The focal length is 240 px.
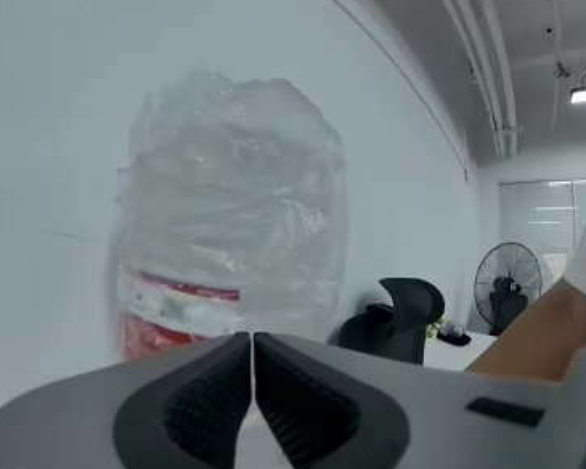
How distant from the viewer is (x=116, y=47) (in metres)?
0.259

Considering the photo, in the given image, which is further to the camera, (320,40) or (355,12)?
(355,12)

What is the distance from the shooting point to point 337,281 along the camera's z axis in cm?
23.5

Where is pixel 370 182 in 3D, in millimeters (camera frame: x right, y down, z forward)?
(257, -169, 789)

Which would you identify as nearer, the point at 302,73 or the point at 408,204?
the point at 302,73

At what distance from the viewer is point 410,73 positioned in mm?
1181

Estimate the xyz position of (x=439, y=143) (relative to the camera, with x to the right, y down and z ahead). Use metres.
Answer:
(0.997, -0.584, 1.488)

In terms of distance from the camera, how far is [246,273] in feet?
0.578

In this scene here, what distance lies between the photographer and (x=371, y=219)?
0.797 m

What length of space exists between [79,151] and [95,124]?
49mm

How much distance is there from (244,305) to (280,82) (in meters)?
0.187

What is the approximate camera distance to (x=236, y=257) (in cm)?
17.3

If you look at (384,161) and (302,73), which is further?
(384,161)

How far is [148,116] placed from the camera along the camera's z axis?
0.167 meters

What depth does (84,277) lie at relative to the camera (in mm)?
259

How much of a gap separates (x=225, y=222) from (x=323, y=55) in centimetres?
71.2

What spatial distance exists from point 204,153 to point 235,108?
42 mm

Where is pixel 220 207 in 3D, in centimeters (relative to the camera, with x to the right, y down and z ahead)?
(-5.2, -1.9, 16.7)

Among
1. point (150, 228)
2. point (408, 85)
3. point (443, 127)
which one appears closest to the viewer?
point (150, 228)

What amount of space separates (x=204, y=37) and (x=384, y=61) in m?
0.910

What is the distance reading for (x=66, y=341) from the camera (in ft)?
0.785

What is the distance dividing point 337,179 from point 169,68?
0.360 m

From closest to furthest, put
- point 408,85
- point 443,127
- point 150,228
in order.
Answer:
point 150,228 → point 408,85 → point 443,127
